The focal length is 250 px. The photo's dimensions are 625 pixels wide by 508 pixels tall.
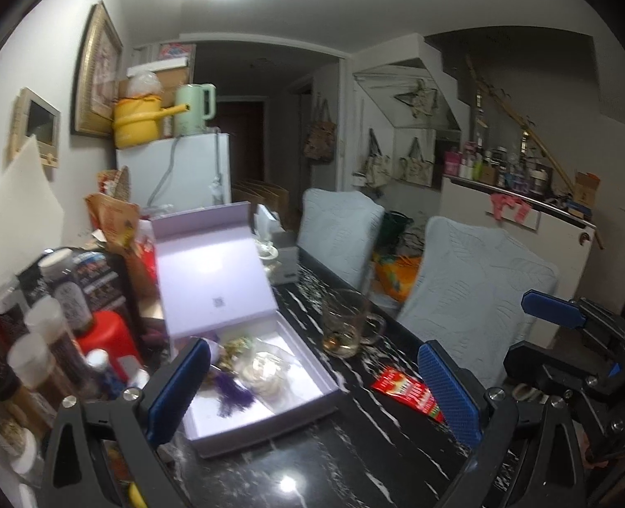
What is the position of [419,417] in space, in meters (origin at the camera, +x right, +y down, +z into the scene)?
(0.169, 0.254, 0.311)

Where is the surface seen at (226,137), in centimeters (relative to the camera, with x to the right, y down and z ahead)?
(-37.6, -51.5, 98.4)

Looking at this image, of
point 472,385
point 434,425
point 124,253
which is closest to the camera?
point 472,385

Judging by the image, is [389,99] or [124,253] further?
[389,99]

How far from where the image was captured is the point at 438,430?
0.926 ft

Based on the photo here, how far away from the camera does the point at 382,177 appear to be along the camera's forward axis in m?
2.218

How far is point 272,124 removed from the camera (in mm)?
3469

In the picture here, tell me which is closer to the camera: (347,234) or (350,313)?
(350,313)

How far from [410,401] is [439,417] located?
0.191ft

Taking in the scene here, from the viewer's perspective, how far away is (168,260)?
1.513ft

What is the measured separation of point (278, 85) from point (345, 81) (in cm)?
151.5

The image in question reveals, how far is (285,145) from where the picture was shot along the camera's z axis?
3329 mm

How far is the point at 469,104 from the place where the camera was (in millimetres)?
1517

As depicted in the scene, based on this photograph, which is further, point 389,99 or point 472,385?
point 389,99

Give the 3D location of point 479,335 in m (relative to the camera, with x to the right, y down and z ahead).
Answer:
(0.450, 0.214, 0.549)

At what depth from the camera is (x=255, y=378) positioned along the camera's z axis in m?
0.357

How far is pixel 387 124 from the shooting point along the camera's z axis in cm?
211.9

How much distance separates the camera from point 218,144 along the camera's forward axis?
0.979 m

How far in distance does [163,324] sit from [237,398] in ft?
0.730

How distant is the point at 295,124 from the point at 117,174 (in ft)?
9.731

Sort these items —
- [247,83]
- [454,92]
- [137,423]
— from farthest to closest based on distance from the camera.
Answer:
[247,83]
[454,92]
[137,423]

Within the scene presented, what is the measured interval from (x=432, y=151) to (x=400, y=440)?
282.9cm

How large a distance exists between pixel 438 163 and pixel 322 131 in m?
1.332
